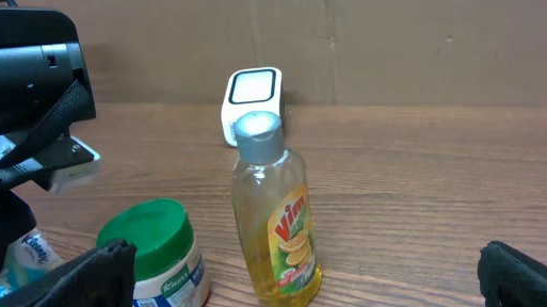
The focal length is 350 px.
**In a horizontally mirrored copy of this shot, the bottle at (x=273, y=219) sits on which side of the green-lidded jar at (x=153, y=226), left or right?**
left

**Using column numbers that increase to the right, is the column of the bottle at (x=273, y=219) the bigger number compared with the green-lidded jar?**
yes

